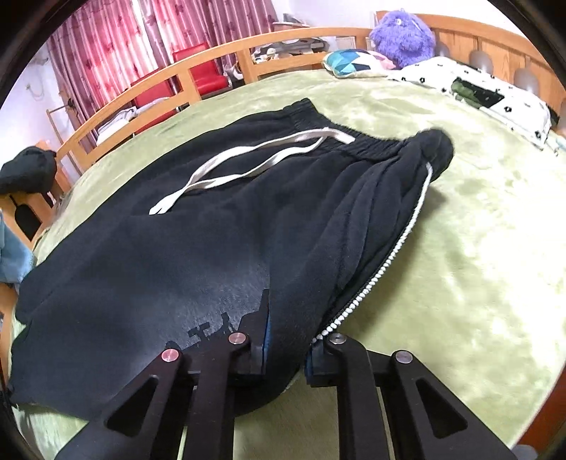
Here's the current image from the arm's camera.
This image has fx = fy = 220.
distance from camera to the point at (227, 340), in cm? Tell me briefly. The camera is 7.6 cm from the point at (227, 340).
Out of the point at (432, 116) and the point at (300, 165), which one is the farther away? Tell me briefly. The point at (432, 116), I'd say.
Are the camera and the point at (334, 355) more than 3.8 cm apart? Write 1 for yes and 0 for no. 1
